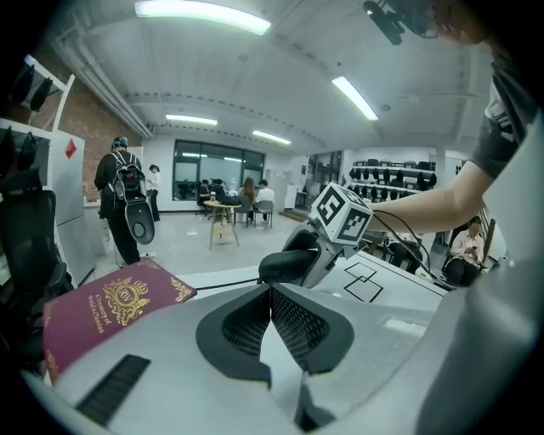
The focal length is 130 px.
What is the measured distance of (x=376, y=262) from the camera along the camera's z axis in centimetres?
35.9

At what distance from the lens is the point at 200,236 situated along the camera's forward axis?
2283 millimetres

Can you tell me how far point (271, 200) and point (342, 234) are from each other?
9.950ft

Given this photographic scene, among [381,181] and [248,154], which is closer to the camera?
[381,181]

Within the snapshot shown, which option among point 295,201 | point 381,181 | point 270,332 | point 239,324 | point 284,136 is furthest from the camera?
point 295,201

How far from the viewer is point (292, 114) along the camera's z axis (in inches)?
99.33

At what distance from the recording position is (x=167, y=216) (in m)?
3.283

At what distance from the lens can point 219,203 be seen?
183.8 centimetres

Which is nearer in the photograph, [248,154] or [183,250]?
[183,250]

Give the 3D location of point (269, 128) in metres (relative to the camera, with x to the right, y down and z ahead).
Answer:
(-0.023, -2.509, 3.198)

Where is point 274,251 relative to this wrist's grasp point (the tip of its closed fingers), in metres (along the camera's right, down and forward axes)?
(0.063, 0.527, 1.987)

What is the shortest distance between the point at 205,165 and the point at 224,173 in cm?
76.0

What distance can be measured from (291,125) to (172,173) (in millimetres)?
4022

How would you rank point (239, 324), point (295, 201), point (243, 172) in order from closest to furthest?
point (239, 324)
point (243, 172)
point (295, 201)

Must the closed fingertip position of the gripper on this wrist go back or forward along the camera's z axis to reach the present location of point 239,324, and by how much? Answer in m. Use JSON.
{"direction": "back", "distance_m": 0.046}

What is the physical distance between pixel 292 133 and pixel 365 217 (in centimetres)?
395.0

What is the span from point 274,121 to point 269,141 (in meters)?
1.606

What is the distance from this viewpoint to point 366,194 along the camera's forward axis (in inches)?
101.24

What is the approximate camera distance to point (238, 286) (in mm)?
240

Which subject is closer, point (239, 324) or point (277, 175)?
point (239, 324)

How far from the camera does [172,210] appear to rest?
3.726 m

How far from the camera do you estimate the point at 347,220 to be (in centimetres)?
16.7

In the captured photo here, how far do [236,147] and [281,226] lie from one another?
3381mm

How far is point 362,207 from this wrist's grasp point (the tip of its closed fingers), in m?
0.153

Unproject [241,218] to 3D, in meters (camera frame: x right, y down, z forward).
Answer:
(-0.844, 0.043, 3.686)

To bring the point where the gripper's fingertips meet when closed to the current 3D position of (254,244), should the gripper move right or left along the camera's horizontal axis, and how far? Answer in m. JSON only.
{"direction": "left", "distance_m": 0.302}

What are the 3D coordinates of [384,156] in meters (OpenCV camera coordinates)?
(3.485, -1.859, 2.936)
